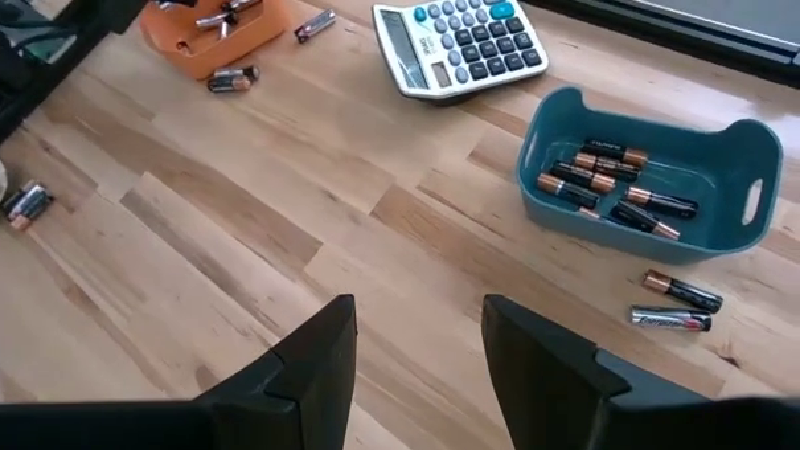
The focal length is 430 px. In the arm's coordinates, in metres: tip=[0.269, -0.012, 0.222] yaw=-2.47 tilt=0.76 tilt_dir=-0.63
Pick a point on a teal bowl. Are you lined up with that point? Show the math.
Teal bowl: at (734, 212)
Going straight down, the gripper lands at: (477, 375)
Offset right in the picture ≈ 0.189 m
Offset up in the picture ≈ 0.106 m
Picture right, in the arm's axes = (cos(yaw), sin(yaw)) = (cos(-2.47), sin(-2.47)) = (-0.783, -0.622)
Picture up, in the arm's axes = (-sin(yaw), cos(yaw)) = (0.622, -0.783)
Move = offset right · picture right + offset up · picture up = 0.189 · (-0.783, -0.622) + 0.106 · (0.622, -0.783) = (-0.082, -0.201) m
New position = tip + move = (0.269, -0.012) + (-0.082, -0.201) = (0.187, -0.213) m
Distance to move = √((-0.082)² + (-0.201)²) = 0.217 m
Lined up (within 0.02 m)? 0.217 ≥ 0.02, so no
